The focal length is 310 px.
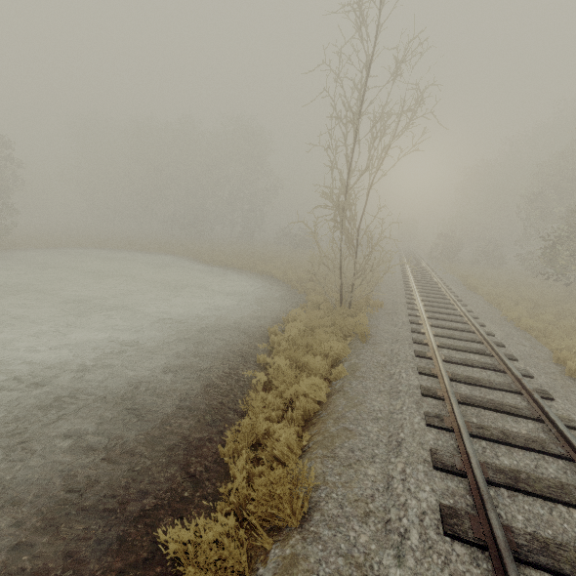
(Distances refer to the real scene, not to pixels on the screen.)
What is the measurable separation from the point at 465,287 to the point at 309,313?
12.3 m

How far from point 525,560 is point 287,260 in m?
25.2

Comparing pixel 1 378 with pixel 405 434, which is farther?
pixel 1 378

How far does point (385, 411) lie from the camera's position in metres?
5.86

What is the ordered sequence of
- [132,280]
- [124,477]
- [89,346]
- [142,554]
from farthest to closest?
[132,280] > [89,346] > [124,477] > [142,554]

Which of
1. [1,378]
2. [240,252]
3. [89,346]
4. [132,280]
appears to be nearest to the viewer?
[1,378]

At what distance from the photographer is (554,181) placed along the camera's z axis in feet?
79.7

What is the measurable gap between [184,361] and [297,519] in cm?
571

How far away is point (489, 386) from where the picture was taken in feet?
22.0

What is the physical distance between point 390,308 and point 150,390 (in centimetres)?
969

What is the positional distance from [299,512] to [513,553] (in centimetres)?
216

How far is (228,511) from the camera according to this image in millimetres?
4223

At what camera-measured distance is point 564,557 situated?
3256 millimetres

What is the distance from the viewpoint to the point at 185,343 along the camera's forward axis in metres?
9.71

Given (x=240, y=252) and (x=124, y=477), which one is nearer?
(x=124, y=477)

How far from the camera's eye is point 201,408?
6.46 metres

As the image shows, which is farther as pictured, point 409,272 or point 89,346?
point 409,272

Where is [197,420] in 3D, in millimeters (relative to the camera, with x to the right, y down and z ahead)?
(-1773, 2578, 6076)

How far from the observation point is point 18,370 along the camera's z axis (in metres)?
7.48

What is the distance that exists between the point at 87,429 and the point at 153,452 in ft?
4.94
